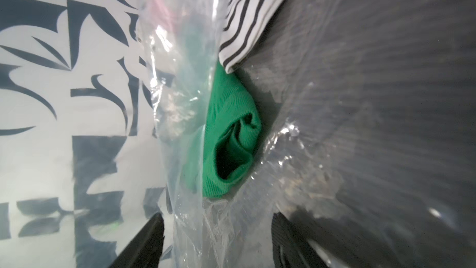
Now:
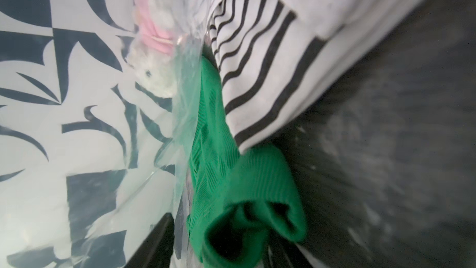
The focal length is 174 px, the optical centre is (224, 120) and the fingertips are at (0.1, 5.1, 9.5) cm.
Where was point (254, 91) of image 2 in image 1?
[236, 35]
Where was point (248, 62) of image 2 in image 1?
[233, 18]
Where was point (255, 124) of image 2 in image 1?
[235, 53]
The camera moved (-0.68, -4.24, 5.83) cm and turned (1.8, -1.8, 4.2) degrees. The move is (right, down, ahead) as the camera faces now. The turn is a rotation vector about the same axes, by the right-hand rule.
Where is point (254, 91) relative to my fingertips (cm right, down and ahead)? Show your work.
Match in image 1: (236, 35)
Lens distortion: small, but non-square pixels can throw off triangulation
Depth ≈ 7.8 cm
Right of the camera = (x - centre x) * depth / focal length = (254 - 224) * 7.8 / 174 = 1.3 cm
Down from the camera = (y - centre y) * depth / focal length = (91 - 120) * 7.8 / 174 = -1.3 cm
Offset = (right, down, depth) - fingertips = (1.3, -1.3, 7.8) - (0.1, 5.1, 9.5) = (1.2, -6.4, -1.7) cm
Between the fingers? no
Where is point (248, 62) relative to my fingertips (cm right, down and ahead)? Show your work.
Match in image 1: (233, 18)
Lens distortion: small, but non-square pixels can throw off triangulation
Depth ≈ 8.4 cm
Right of the camera ≈ 1.2 cm
Down from the camera ≈ -2.6 cm
Offset = (right, down, depth) - fingertips = (1.2, -2.6, 8.4) - (0.1, 5.1, 9.5) = (1.1, -7.7, -1.1) cm
Between the fingers? no
